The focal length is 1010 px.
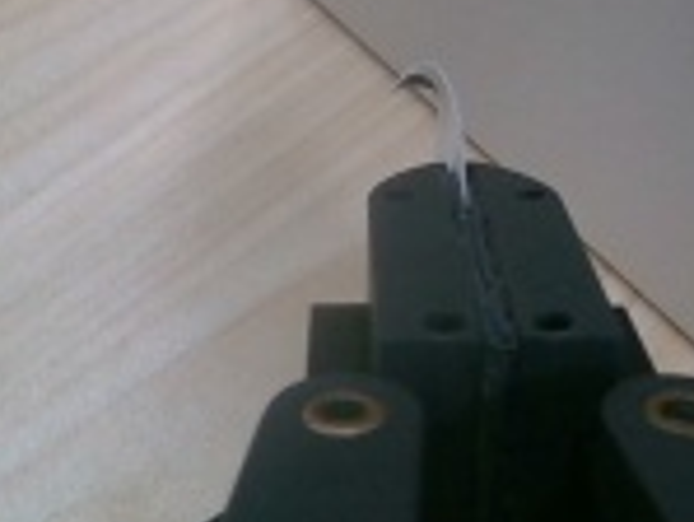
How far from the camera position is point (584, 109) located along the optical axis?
0.475 feet

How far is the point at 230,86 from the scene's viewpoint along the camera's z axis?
0.534 feet

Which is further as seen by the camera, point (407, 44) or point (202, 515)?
point (407, 44)

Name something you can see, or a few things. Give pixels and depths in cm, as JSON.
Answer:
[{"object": "thin packet", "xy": [449, 123], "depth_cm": 16.3}]

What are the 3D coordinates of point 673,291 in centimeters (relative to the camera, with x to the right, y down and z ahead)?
(5.0, 0.4, 15.5)

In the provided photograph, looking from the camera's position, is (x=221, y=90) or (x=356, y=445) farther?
(x=221, y=90)

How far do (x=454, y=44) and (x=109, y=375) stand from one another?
0.233 feet

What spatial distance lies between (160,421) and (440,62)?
70mm

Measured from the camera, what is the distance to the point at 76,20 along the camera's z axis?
16.1 cm

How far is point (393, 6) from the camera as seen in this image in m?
0.159

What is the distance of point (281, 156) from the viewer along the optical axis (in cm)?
15.9

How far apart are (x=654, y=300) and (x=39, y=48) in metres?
0.104

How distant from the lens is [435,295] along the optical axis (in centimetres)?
8.7

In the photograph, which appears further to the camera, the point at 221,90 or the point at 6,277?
the point at 221,90

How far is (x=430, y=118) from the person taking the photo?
16.9 cm

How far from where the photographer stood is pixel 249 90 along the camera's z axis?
16.3 centimetres

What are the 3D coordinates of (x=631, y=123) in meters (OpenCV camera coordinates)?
(0.040, -0.019, 0.140)

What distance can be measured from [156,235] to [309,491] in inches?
3.52
